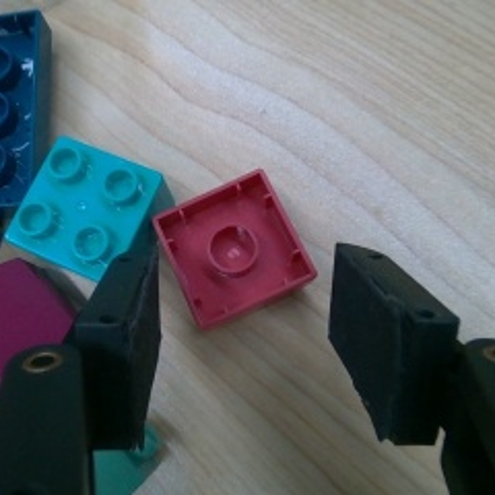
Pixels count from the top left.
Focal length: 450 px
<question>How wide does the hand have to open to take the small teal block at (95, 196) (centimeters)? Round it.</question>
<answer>3cm, roughly.</answer>
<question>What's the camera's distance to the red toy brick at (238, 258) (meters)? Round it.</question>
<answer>The red toy brick at (238, 258) sits about 0.12m away.</answer>
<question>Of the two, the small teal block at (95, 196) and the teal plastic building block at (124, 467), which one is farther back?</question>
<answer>Looks like the small teal block.</answer>
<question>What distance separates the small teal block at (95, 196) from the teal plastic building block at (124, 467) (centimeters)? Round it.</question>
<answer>Straight line: 6cm.</answer>
